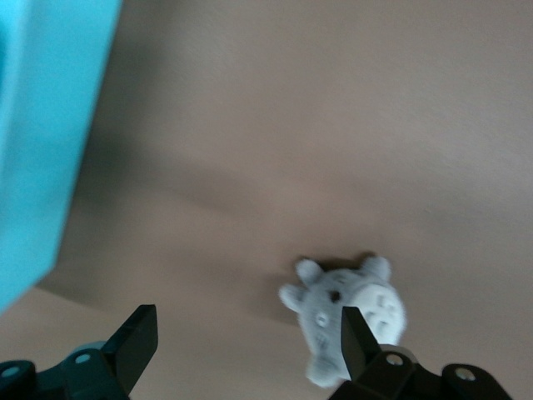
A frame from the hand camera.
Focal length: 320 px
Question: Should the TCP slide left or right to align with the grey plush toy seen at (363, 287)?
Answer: right

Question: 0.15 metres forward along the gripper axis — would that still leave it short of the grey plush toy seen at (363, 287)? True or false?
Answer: False.

